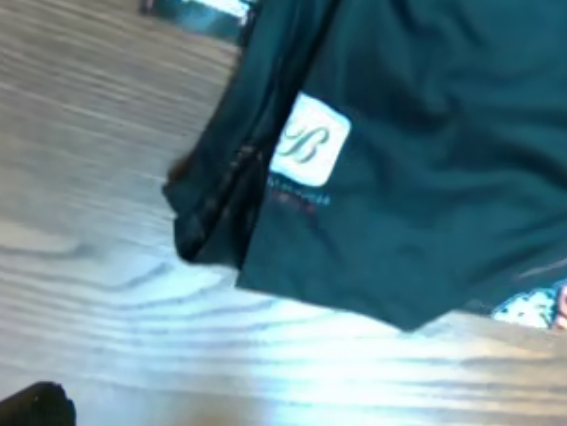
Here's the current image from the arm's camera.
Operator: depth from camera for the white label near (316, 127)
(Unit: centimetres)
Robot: 25.0 centimetres or so.
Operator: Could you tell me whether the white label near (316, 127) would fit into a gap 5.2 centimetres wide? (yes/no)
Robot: Yes.
